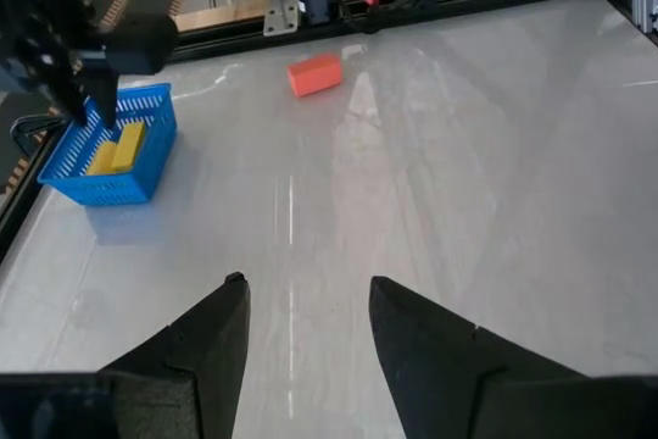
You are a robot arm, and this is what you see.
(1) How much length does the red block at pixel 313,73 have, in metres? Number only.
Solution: 0.064
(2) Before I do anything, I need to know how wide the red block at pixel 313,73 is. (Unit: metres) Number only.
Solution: 0.038
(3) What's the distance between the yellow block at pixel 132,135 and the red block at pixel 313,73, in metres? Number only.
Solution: 0.229
